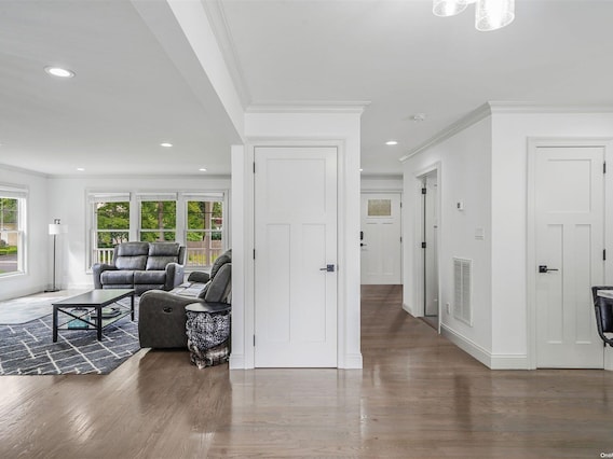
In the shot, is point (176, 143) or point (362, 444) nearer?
point (362, 444)

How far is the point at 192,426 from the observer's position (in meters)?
2.31

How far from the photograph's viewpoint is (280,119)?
330cm

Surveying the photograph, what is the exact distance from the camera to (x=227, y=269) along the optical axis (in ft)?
11.7

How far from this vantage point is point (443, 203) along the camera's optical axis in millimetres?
4394

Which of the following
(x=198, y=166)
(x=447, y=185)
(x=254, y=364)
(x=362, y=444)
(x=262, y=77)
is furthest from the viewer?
(x=198, y=166)

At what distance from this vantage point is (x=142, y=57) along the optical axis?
2.31m

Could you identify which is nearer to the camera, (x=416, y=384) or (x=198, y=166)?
(x=416, y=384)

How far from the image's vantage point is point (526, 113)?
3.36m

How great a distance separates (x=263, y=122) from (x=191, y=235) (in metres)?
5.18

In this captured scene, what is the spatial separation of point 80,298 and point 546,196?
210 inches

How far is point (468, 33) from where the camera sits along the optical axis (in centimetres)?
212

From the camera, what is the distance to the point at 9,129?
3.94 metres

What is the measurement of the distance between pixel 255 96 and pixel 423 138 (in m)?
2.54

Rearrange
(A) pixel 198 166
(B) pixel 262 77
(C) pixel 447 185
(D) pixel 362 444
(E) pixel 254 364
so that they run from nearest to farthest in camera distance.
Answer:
(D) pixel 362 444
(B) pixel 262 77
(E) pixel 254 364
(C) pixel 447 185
(A) pixel 198 166

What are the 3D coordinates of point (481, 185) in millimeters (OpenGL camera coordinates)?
(1763, 441, -3536)

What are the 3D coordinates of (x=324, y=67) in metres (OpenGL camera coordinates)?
(0.13, 1.19, -2.52)

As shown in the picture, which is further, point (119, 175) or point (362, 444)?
point (119, 175)

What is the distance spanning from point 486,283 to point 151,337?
353 centimetres

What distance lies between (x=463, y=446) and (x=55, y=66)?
12.3ft

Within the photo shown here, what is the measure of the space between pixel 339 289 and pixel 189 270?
5291 millimetres

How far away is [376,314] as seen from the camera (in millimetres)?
5465

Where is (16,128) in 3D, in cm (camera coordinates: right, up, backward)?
(-341, 119, -391)
